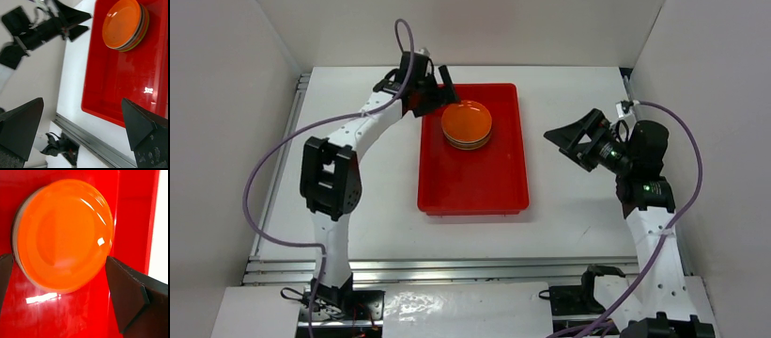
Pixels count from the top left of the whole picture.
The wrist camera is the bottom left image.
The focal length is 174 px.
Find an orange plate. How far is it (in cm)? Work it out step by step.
Pixel: (65, 235)
Edges: (19, 267), (107, 203)
Apparent span = sqrt((107 - 19)**2 + (267 - 203)**2) = 109 px
Physical span ~ 15.8 cm
Depth = focal length * physical span / apparent span = 174 * 15.8 / 109 = 25.2 cm
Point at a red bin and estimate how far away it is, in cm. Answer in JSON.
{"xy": [131, 198], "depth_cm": 32.0}
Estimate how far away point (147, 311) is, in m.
0.073
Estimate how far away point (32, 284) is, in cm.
28.8
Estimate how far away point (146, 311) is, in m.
0.073
